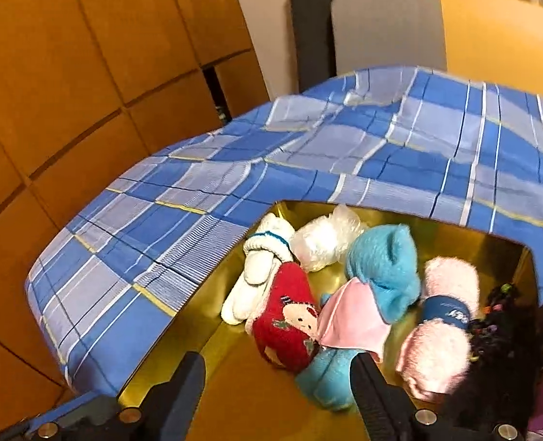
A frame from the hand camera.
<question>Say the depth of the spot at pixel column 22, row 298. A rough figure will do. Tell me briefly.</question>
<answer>It's about 61 cm away.</answer>
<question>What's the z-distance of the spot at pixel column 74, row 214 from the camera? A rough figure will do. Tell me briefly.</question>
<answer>The spot at pixel column 74, row 214 sits about 76 cm away.</answer>
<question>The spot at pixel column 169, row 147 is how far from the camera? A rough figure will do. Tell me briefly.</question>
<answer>82 cm, roughly.</answer>
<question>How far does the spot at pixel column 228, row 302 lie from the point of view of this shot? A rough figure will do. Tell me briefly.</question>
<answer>28 cm, roughly.</answer>
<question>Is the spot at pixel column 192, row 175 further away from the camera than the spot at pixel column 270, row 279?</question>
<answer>Yes</answer>
